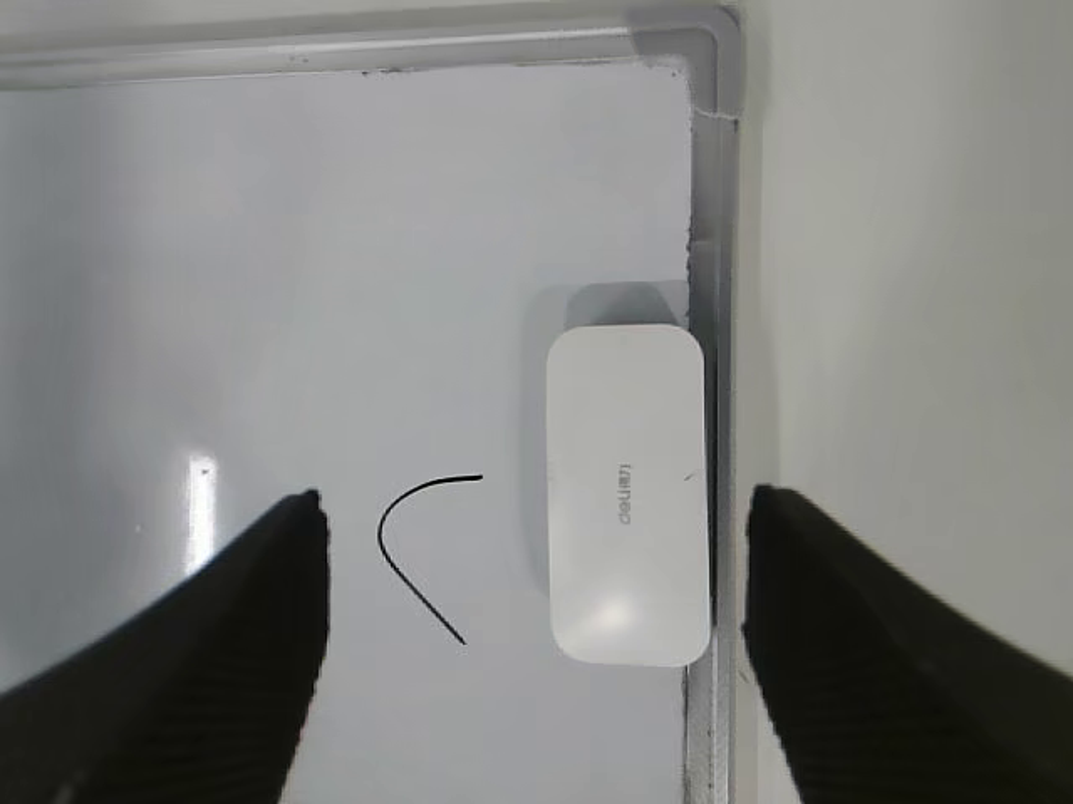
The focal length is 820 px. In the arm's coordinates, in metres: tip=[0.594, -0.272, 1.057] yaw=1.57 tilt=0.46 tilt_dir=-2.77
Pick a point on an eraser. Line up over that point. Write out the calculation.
Eraser: at (627, 494)
Spot straight below the gripper: (618, 430)
Error right in the picture: about 0.004 m
Error up in the picture: about -0.026 m
Picture right, in the arm's axes = (cos(yaw), sin(yaw)) = (cos(1.57), sin(1.57)) = (0.001, 1.000)
Picture up, in the arm's axes = (-sin(yaw), cos(yaw)) = (-1.000, 0.001)
Move = error right * picture right + error up * picture up = 0.004 * (0.001, 1.000) + (-0.026) * (-1.000, 0.001) = (0.026, 0.004) m
Target = tip + move = (0.594, -0.272) + (0.026, 0.004) = (0.620, -0.268) m
Distance to move = sqrt(0.026^2 + 0.004^2) = 0.026 m
Lined up before the move (within 0.02 m)? 0.026 >= 0.02, so no
